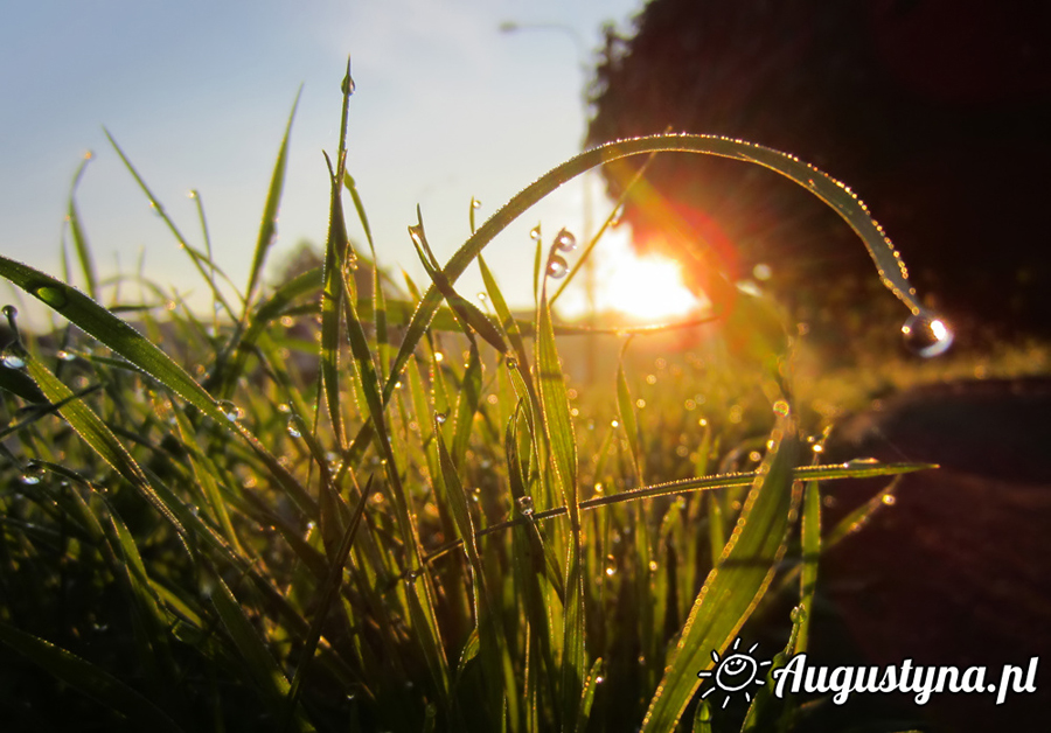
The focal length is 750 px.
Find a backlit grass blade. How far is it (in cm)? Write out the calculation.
Position in the image: (669, 144)
Edges: (450, 260), (851, 195)
Apparent size = √((851 − 450)² + (260 − 195)²) = 406 px
Actual size ≈ 6.0 cm
Depth = focal length × actual size / apparent size = 750 × 6.0 / 406 = 11.1 cm
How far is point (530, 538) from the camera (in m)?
0.119
